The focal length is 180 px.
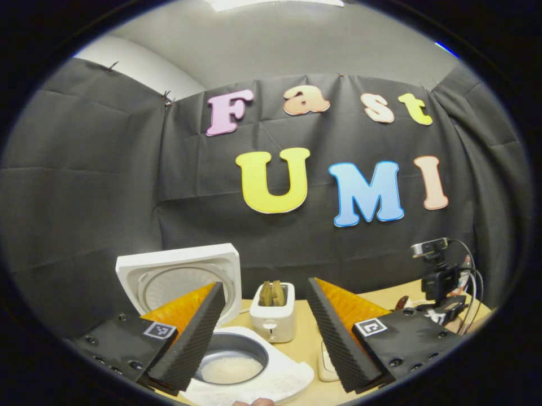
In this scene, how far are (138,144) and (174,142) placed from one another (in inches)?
9.72

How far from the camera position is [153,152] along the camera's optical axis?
2.994 ft

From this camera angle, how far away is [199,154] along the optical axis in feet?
3.120

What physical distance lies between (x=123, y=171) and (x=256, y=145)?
73.9 cm

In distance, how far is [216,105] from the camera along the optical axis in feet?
3.145

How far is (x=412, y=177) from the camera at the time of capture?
2.360 ft

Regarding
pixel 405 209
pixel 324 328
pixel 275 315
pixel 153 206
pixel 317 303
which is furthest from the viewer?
pixel 153 206

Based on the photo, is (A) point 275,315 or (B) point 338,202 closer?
(A) point 275,315

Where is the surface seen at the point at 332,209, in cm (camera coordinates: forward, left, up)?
(81.3, -29.1, -3.4)

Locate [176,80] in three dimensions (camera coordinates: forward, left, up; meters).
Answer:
(1.508, 1.130, 1.734)

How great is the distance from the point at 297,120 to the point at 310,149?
0.204 metres

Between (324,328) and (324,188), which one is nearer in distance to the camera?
(324,328)

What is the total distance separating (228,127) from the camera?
3.093 ft

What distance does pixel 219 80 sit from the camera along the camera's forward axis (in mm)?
1982

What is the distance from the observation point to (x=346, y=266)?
2.573 ft

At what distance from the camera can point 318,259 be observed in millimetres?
816

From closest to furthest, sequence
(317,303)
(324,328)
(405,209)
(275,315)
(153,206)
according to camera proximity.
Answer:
(324,328) → (317,303) → (275,315) → (405,209) → (153,206)

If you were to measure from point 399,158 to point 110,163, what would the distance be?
147.1 centimetres

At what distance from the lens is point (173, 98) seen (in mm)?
1095

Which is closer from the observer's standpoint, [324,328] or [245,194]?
[324,328]

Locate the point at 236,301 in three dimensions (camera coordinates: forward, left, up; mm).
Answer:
(404, 88, -295)

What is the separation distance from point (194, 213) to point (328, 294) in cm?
92.6

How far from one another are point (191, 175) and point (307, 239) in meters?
0.739
